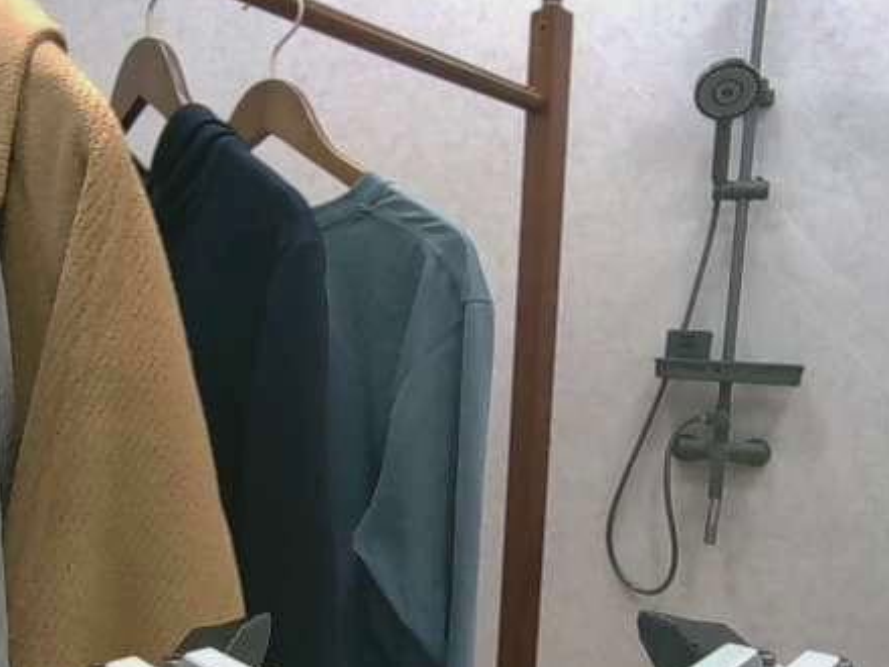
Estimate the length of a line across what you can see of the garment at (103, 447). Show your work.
Physical size ~ 10.2 cm
Edge pixels: (16, 457), (207, 437)
Apparent size = sqrt((207 - 16)**2 + (457 - 437)**2) = 192 px
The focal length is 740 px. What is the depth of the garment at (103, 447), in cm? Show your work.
Distance from the camera = focal length * physical size / apparent size = 740 * 10.2 / 192 = 39.3 cm
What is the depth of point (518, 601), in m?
0.908
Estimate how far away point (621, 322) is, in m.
1.541
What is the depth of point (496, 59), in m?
1.585
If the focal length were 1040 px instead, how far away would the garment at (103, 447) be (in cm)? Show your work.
Distance from the camera = focal length * physical size / apparent size = 1040 * 10.2 / 192 = 55.2 cm
